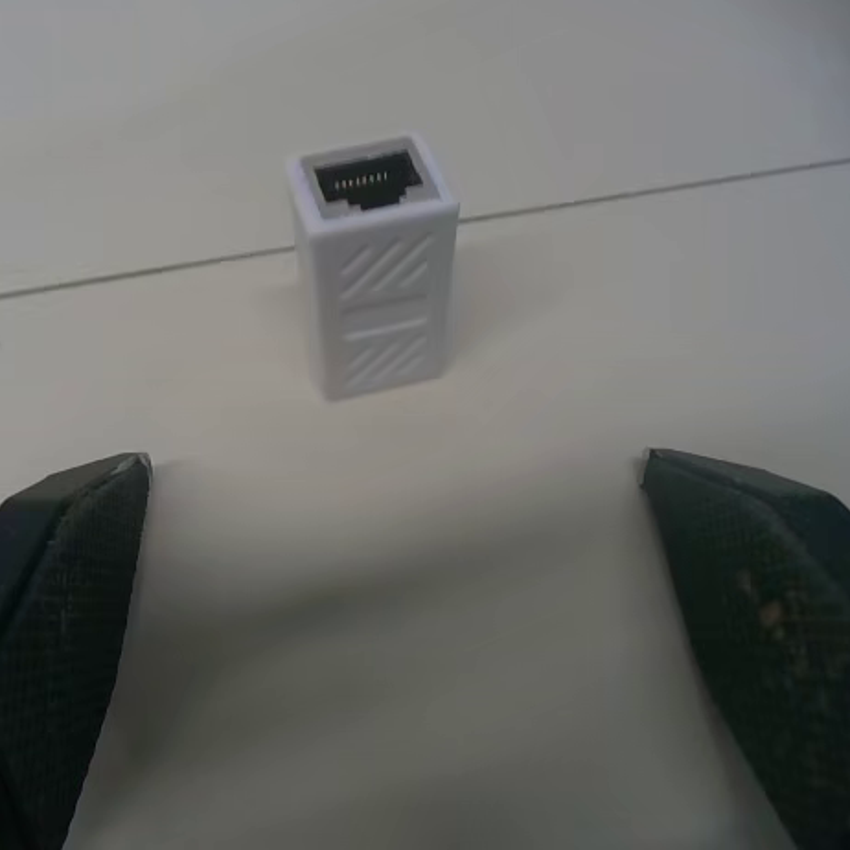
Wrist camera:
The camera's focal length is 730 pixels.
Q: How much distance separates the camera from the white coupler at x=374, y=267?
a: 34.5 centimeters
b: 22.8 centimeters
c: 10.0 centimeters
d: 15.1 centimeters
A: c: 10.0 centimeters
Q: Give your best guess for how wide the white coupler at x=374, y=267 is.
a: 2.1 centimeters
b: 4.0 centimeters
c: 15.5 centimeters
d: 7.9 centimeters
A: a: 2.1 centimeters
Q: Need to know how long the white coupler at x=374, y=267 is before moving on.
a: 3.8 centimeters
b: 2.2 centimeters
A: a: 3.8 centimeters
